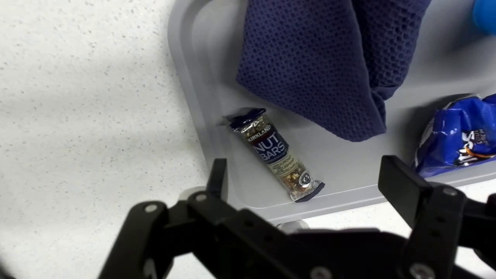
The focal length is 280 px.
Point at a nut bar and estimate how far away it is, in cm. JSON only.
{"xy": [276, 155], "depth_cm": 32.6}
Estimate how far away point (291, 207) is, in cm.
38.8
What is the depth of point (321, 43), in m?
0.234
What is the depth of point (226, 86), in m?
0.302
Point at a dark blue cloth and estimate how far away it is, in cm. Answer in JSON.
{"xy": [310, 70], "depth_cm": 25.0}
